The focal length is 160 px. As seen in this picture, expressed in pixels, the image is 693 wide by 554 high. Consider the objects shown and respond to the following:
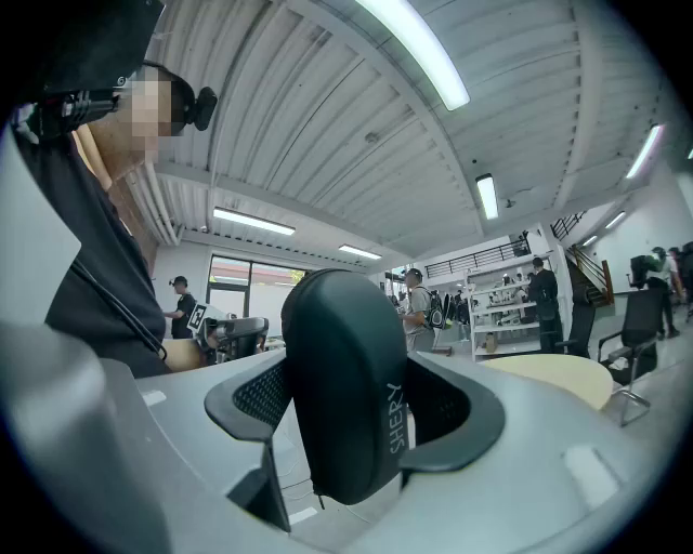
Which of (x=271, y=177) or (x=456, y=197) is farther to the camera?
(x=456, y=197)

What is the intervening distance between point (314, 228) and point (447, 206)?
2506mm

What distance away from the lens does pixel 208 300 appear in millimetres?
2875

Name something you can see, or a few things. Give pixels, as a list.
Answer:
- black oval case (350,390)

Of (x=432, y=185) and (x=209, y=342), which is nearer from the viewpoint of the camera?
(x=209, y=342)

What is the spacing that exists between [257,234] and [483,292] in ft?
16.131

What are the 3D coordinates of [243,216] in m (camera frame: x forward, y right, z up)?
(1.889, -1.409, 0.764)

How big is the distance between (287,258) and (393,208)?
111.41 inches

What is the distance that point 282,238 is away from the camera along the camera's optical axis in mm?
3410

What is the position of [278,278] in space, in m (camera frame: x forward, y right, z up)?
(4.143, -1.865, -0.116)

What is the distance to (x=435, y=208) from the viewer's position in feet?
8.387

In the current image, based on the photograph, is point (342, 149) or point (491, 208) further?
point (491, 208)

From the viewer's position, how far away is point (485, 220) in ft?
9.137

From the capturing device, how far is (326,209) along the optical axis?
2.548 metres

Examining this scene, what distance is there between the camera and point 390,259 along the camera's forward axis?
5.016 m

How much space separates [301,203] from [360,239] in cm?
138.5

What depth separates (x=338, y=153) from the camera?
5.047 ft

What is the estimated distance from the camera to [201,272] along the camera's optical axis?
276.6 cm
